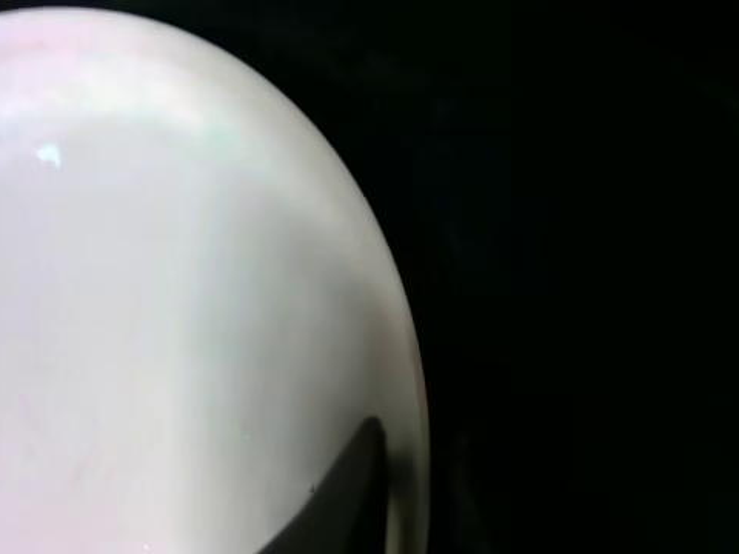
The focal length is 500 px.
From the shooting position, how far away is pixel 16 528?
12.3 cm

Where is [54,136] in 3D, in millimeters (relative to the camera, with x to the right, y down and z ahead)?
(-81, -36, 134)

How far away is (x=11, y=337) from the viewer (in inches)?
5.16

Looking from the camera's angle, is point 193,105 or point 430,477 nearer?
point 430,477

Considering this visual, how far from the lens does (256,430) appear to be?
4.42 inches

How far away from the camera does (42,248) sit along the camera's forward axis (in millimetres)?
132

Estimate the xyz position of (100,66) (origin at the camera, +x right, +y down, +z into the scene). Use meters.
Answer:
(-0.066, -0.052, 0.127)

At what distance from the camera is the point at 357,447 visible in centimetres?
7.9

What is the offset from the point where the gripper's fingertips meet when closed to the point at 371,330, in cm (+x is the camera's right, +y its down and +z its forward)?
(-0.7, -2.3, 1.3)

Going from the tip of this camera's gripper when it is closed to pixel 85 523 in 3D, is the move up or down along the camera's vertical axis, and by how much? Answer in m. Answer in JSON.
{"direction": "down", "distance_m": 0.022}

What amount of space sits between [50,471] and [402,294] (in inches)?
3.69

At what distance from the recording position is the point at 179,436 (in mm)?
116

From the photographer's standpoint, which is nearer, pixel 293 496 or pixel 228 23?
pixel 293 496

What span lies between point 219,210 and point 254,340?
0.032 m

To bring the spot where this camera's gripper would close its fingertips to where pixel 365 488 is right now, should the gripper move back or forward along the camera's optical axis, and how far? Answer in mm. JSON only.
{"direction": "back", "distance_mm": 27}

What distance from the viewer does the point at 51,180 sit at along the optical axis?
0.439ft

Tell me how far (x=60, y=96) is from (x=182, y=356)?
74 mm

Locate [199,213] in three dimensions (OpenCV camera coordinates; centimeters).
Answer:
(-4.0, -1.5, 12.2)

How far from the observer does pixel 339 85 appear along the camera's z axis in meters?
0.120

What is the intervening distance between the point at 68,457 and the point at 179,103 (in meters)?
0.088

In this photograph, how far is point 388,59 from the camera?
0.117 m

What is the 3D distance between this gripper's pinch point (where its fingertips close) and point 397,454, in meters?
0.005

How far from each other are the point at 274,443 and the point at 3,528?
0.070 meters

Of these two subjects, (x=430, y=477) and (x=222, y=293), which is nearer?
(x=430, y=477)

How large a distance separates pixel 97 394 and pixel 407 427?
0.075 meters
